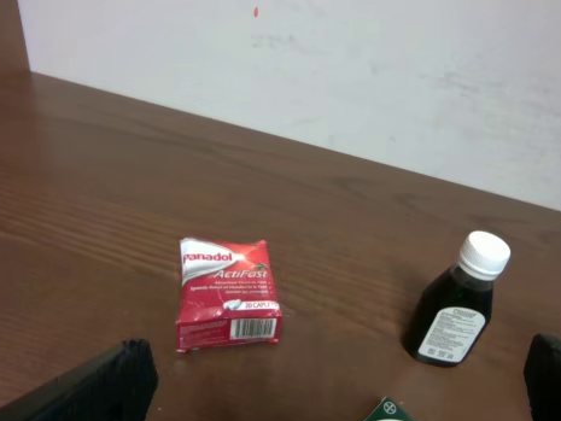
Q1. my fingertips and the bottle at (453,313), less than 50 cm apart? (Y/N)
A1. Y

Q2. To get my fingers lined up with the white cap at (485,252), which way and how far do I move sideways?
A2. To line the gripper up with the white cap at (485,252), it needs to move 10.1 cm to the right.

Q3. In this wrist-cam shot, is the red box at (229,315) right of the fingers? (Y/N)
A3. N

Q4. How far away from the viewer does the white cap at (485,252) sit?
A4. Seen from the camera, the white cap at (485,252) lies at a depth of 25.5 cm.

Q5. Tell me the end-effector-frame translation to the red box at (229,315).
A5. Using the gripper's own axes, the move from the fingertips to the red box at (229,315) is 6.8 cm to the left, 10.4 cm down and 13.8 cm forward.

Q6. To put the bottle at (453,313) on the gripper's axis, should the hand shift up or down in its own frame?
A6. In the gripper frame, the vertical direction toward the bottle at (453,313) is down.

